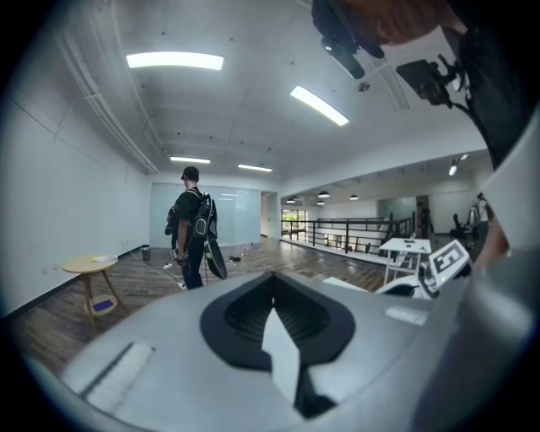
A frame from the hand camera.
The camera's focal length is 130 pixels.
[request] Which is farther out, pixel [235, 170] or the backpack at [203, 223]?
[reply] The farther one is pixel [235, 170].
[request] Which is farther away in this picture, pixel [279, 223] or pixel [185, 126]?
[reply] Pixel [279, 223] is further away.
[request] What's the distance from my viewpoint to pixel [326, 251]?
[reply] Depth: 3.48 metres.
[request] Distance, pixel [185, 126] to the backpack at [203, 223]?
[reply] That's roughly 3.18 metres.
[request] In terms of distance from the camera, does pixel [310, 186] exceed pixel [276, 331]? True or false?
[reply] true
